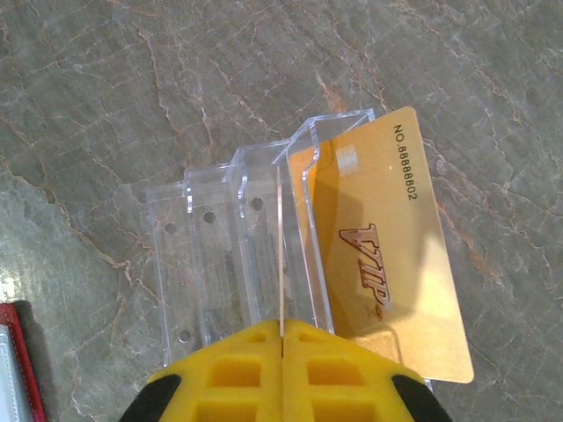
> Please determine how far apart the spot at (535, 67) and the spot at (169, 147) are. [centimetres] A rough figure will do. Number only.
26
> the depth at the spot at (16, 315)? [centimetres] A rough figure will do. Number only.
18
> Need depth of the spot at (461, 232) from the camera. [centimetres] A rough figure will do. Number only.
22
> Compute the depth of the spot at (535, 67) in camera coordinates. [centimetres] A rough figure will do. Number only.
25
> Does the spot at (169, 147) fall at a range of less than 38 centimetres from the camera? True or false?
true
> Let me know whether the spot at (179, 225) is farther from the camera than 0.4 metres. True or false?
false
